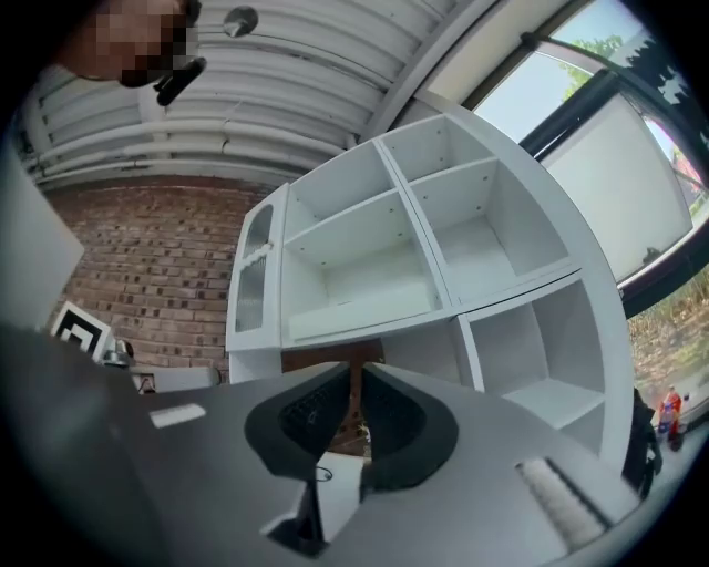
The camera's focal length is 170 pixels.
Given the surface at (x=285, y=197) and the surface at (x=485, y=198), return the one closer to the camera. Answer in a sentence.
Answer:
The surface at (x=485, y=198) is the nearer one.
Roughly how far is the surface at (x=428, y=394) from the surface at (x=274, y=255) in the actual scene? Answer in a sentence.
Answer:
I'd say 0.521 meters.
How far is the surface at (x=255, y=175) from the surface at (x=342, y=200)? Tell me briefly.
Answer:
Close to 0.909 meters.
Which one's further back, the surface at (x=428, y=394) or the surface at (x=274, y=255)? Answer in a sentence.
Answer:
I think the surface at (x=274, y=255).
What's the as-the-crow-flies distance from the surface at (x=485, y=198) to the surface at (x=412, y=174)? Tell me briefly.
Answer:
About 0.339 meters, straight-line.
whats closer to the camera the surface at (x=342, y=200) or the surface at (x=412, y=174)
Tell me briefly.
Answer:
Looks like the surface at (x=412, y=174).
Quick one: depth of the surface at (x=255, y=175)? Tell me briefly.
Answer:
Depth: 1.056 meters.
